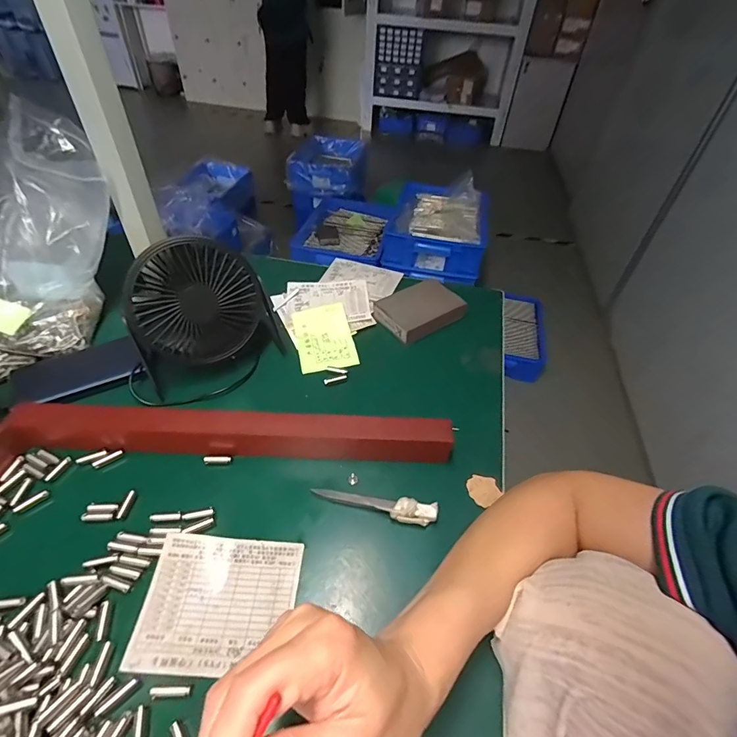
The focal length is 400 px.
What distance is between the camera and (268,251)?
206.1cm

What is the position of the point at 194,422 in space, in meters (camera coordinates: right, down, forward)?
(-0.157, 0.049, 0.365)

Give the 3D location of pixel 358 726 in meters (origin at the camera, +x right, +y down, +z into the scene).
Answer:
(-0.004, 0.139, 0.157)

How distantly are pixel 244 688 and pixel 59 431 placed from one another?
1.145 ft

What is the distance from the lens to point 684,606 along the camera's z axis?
0.203 meters

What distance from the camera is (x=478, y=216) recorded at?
4.515 feet

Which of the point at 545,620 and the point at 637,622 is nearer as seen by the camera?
the point at 637,622

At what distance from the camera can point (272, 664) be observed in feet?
0.501

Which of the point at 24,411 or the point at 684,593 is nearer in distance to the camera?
the point at 684,593

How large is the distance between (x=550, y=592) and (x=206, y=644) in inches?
9.06

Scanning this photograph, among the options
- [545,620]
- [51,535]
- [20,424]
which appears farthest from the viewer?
[20,424]

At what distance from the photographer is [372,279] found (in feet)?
1.914

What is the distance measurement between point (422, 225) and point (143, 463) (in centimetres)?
114.2

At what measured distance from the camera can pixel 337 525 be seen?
0.337 meters

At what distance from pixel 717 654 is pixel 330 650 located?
0.182 metres

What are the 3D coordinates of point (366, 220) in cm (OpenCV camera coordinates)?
(-0.6, -57.3, 156.1)

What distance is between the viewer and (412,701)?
7.13 inches

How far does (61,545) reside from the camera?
32.3 cm

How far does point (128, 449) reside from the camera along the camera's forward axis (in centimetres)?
38.5

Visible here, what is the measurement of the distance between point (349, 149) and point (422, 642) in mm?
2279

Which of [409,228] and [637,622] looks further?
[409,228]

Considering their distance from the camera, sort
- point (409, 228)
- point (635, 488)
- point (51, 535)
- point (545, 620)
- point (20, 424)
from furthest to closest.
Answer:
point (409, 228) > point (20, 424) > point (51, 535) > point (635, 488) > point (545, 620)

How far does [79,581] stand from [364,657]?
0.248m
